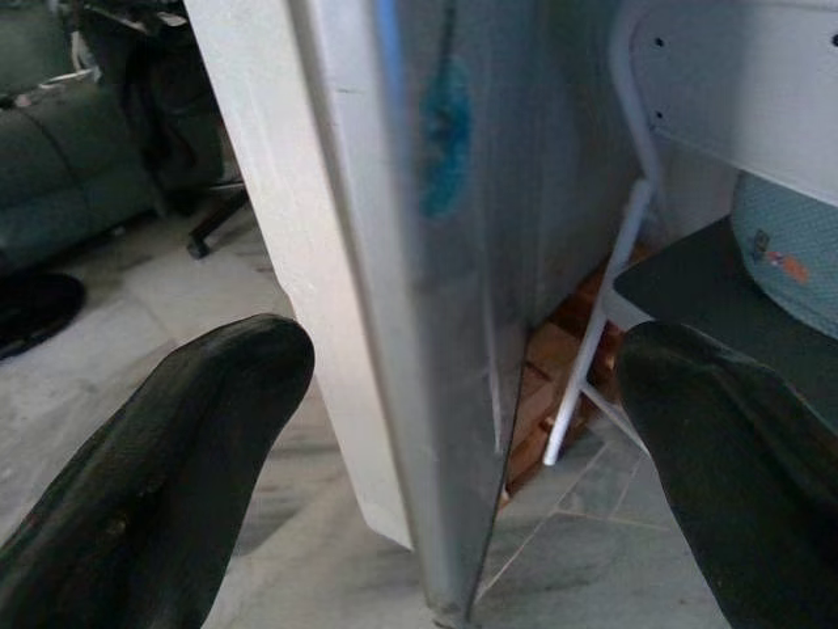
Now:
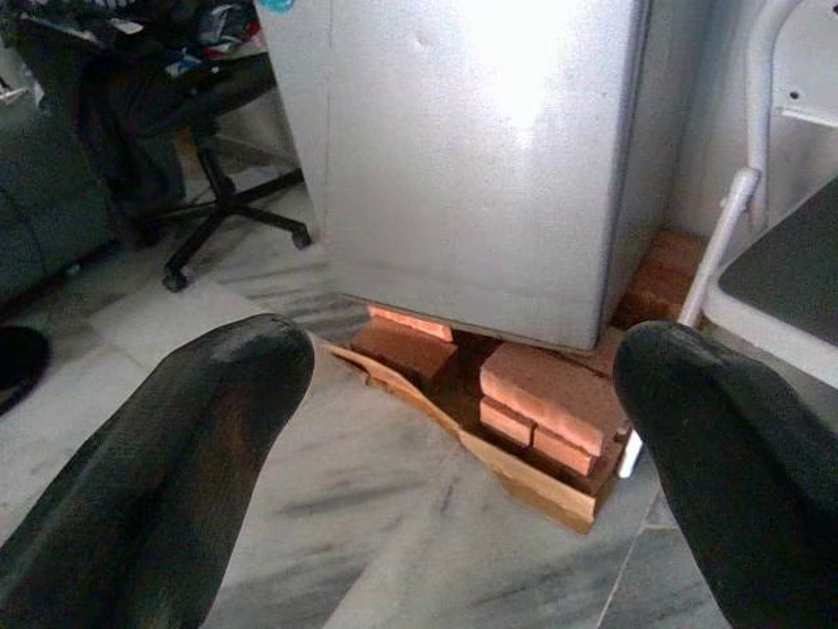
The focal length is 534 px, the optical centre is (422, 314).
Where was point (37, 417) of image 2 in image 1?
[62, 350]
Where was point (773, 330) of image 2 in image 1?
hidden
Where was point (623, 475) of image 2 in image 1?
[547, 462]
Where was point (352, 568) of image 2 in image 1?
[288, 508]
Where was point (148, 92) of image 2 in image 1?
[183, 78]
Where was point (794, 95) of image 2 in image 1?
[659, 114]
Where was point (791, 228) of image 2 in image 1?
[696, 240]
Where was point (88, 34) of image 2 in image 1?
[139, 24]
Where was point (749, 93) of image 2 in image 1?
[626, 108]
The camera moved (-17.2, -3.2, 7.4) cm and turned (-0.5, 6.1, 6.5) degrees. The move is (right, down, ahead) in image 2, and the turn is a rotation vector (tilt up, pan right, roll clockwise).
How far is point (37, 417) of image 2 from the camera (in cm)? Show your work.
Same point in image 1: (62, 350)
Lens distortion: small
Without the rotation = (62, 350) rotated by (0.5, -6.1, -6.5) degrees = (-20, 395)
Shift in x = -20 − 37 = -57 px
Pixels from centre = -20 − 422 = -442 px
Depth = (focal length × move right − pixels from centre × move ahead) / shift = (534 × (-17.2) − (-442) × 7.4) / (-57) = (-9184.8 − (-3270.8)) / (-57) = -5914 / (-57) = 103.8 cm
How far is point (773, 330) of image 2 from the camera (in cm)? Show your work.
Same point in image 1: hidden, so can't triangulate
Depth ≈ 52.7 cm
